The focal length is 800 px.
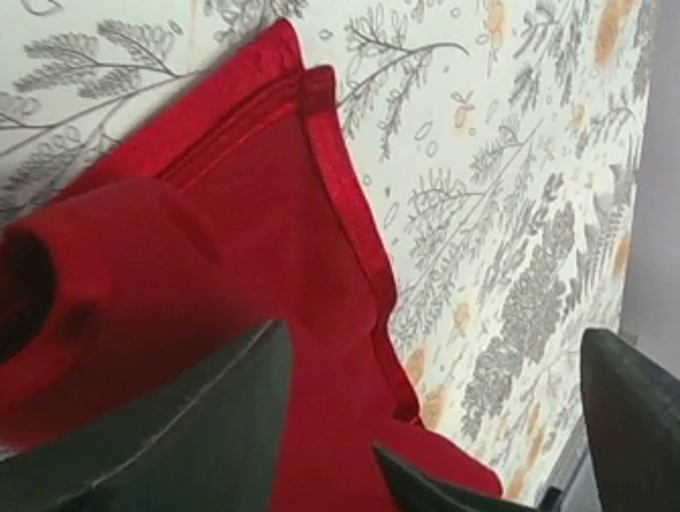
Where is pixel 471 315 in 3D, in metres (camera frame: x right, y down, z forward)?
(0.062, 0.028, 0.369)

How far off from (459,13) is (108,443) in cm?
22.5

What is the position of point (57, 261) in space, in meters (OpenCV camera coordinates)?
(-0.046, 0.001, 0.137)

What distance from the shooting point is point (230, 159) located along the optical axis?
0.194 meters

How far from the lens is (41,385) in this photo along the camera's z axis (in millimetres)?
140

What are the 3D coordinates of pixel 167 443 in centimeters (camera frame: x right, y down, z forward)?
(-1.9, 2.1, 9.1)

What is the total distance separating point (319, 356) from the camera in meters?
0.232

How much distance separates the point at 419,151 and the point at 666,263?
0.468 metres

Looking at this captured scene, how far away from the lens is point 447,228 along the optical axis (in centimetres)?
31.9

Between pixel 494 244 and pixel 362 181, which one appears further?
pixel 494 244

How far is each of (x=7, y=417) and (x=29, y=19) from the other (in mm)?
69

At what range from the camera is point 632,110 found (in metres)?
0.523

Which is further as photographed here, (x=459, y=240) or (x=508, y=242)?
(x=508, y=242)

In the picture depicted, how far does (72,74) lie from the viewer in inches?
6.14

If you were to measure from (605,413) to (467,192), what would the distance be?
211 millimetres

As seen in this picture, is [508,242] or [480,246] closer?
[480,246]

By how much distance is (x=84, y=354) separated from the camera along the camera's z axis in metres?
0.143

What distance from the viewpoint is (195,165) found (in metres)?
0.185

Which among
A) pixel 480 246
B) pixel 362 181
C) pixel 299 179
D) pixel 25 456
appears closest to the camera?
pixel 25 456

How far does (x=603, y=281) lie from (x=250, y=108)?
1.494ft

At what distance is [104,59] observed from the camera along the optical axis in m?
0.161

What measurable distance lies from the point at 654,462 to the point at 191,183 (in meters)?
0.122

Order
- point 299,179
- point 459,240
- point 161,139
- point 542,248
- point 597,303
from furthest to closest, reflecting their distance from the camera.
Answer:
1. point 597,303
2. point 542,248
3. point 459,240
4. point 299,179
5. point 161,139
